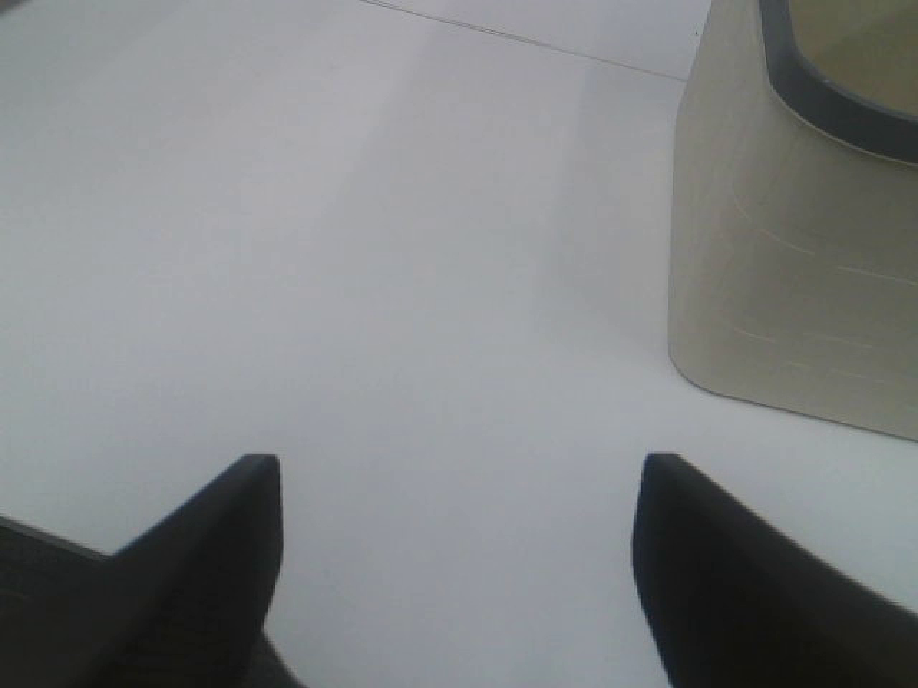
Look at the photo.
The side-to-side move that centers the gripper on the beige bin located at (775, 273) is 6 in to the right.
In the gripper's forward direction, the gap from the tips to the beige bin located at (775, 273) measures 9 in.
